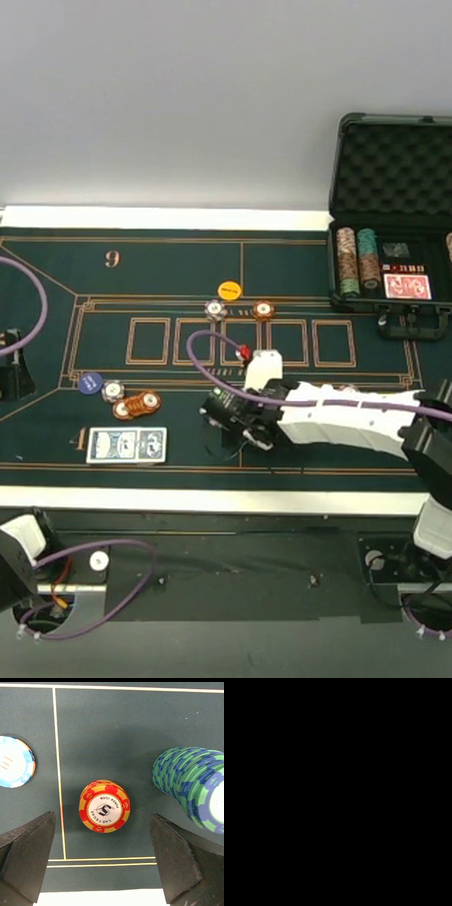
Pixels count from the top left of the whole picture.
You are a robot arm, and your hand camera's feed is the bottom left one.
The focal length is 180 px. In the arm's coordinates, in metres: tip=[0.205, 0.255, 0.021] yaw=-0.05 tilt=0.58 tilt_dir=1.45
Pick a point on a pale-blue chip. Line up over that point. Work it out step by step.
Pale-blue chip: at (7, 761)
Going straight down, the gripper lands at: (102, 816)
Error right in the picture: about -0.073 m
Error up in the picture: about 0.043 m
Picture right, in the arm's axes = (cos(yaw), sin(yaw)) = (cos(-0.05), sin(-0.05)) = (0.999, -0.050)
Picture up, in the arm's axes = (-sin(yaw), cos(yaw)) = (0.050, 0.999)
Move = error right * picture right + error up * picture up = -0.073 * (0.999, -0.050) + 0.043 * (0.050, 0.999) = (-0.071, 0.047) m
Target = tip + move = (0.205, 0.255) + (-0.071, 0.047) = (0.134, 0.302) m
Distance to move = sqrt((-0.071)^2 + 0.047^2) = 0.085 m
Lined up before the move (within 0.02 m)? 0.085 >= 0.02, so no
